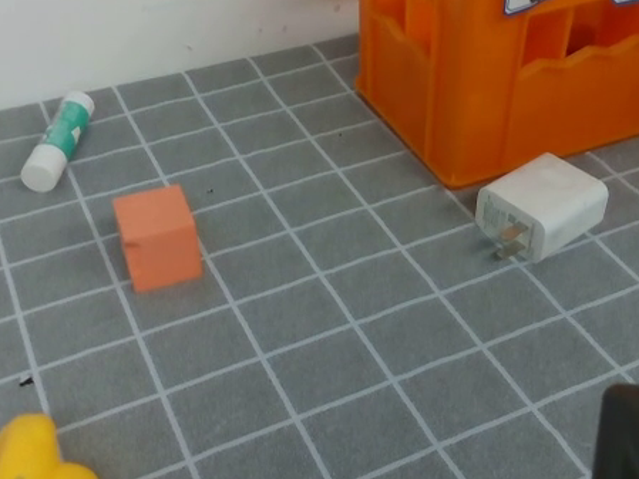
the spot at pixel (217, 310) distance to camera - 45.8 cm.
the spot at pixel (547, 269) distance to camera - 47.9 cm.
the spot at pixel (490, 265) distance to camera - 48.1 cm.
the spot at pixel (263, 249) distance to camera - 49.4 cm.
the spot at pixel (490, 370) distance to camera - 42.6 cm.
the spot at pixel (147, 387) distance to camera - 42.1 cm.
the spot at pixel (91, 377) depth - 42.6 cm.
